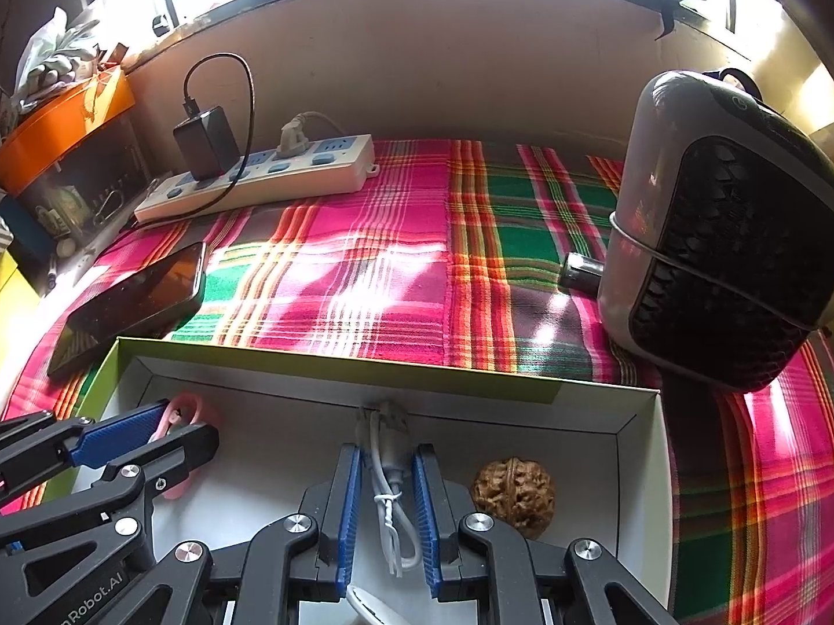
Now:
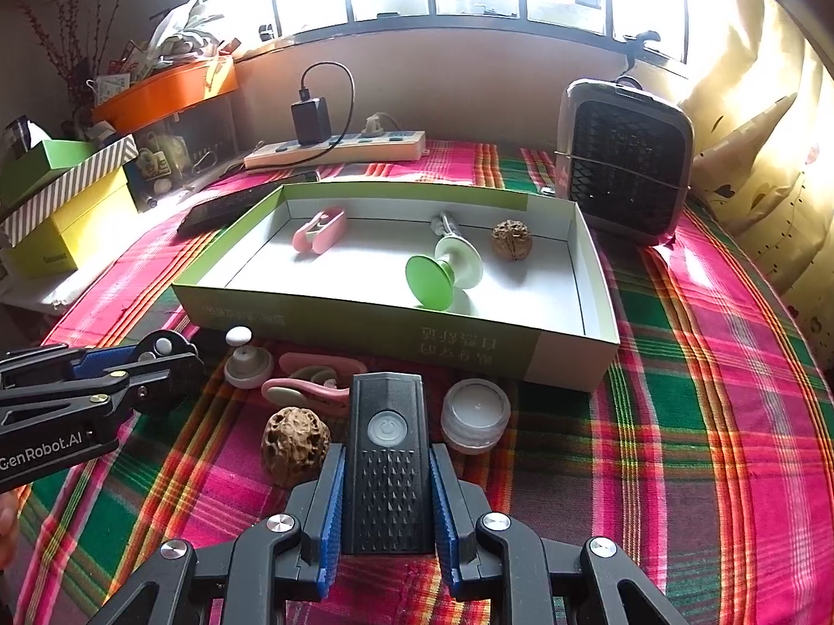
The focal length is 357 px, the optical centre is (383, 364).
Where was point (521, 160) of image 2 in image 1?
[522, 171]
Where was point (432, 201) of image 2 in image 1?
[356, 382]
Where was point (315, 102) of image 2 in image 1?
[203, 118]
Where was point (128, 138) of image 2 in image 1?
[1, 217]
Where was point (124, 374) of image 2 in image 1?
moved
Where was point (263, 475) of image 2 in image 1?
out of view
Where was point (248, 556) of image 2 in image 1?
on the gripper
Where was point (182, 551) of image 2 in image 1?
on the gripper
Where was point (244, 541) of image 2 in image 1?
on the gripper
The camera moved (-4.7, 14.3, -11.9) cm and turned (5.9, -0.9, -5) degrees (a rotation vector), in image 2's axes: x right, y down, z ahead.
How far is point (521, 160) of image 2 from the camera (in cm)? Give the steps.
Same point in image 1: (522, 171)
Lens distortion: too large to triangulate
Depth ≈ 39.1 cm
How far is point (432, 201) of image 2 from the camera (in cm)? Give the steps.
Same point in image 1: (356, 382)
Lens distortion: too large to triangulate
Depth ≈ 24.9 cm
